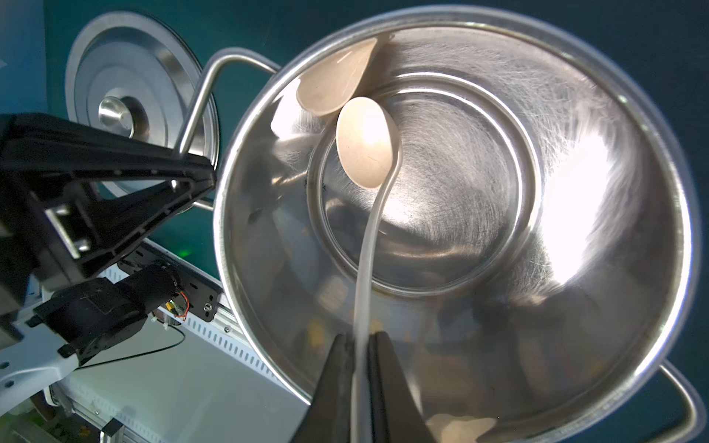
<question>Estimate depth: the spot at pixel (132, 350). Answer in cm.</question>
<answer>about 51.0 cm</answer>
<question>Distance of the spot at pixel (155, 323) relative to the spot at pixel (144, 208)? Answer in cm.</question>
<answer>about 46.5 cm</answer>
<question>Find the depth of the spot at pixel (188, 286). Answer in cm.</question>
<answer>about 41.1 cm</answer>
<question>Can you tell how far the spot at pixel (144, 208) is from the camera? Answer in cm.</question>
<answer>about 14.0 cm</answer>
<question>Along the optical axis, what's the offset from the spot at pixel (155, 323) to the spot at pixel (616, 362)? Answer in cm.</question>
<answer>about -32.6 cm</answer>
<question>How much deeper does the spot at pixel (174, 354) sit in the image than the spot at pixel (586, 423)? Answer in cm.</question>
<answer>about 33.8 cm</answer>
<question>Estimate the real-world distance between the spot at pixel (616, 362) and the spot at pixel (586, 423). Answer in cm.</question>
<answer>about 3.7 cm</answer>
